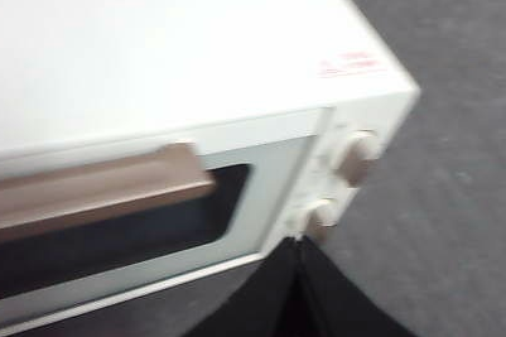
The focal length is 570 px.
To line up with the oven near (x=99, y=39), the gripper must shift left.
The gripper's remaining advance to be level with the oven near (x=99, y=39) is 0.186 m.
